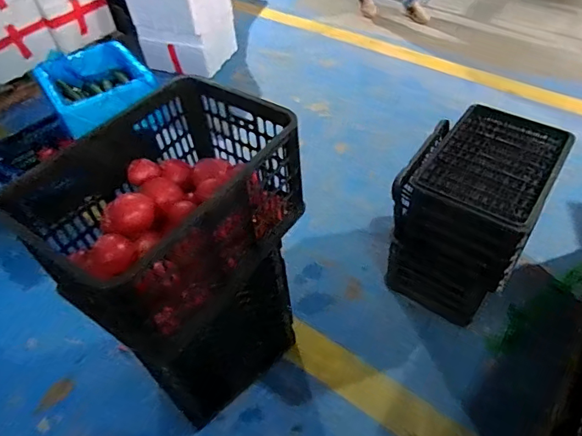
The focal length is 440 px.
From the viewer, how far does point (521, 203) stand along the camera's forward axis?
3.613ft

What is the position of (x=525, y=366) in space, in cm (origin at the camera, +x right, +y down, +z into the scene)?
(73.8, 46.7, 133.8)

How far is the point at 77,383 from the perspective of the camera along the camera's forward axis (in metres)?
1.480

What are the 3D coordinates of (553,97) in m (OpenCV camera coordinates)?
(1.298, -0.597, 2.099)

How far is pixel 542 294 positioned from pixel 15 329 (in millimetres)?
1922

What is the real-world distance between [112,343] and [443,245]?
1174 millimetres

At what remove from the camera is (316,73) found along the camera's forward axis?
8.112 feet

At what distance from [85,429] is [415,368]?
3.400 ft

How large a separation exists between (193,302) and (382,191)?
44.91 inches

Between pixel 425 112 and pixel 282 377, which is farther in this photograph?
pixel 425 112

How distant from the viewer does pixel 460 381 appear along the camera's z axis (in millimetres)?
1355

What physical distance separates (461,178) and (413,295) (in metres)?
0.484

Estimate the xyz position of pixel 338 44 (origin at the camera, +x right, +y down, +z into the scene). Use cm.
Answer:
(26.9, -97.5, 245.3)

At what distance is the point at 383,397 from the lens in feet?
4.110

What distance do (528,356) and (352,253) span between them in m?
0.676

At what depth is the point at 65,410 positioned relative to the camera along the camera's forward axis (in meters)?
1.423

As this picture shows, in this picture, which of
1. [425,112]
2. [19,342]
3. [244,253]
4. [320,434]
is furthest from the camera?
[425,112]

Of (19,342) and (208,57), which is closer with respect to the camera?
(19,342)

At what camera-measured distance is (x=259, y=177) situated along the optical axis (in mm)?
846

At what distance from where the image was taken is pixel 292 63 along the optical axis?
2.514 meters

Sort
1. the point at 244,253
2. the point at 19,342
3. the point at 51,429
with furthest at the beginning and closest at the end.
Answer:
the point at 19,342
the point at 51,429
the point at 244,253

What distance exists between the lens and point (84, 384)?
1.472 m

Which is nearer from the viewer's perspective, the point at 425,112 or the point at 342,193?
the point at 342,193
